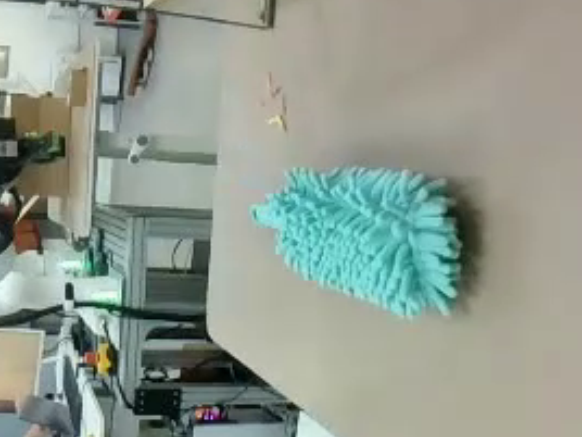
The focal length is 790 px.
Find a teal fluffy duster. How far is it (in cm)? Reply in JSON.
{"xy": [363, 231], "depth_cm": 61.6}
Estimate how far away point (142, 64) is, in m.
5.470
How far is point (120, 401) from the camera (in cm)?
282.9
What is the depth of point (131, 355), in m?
2.769
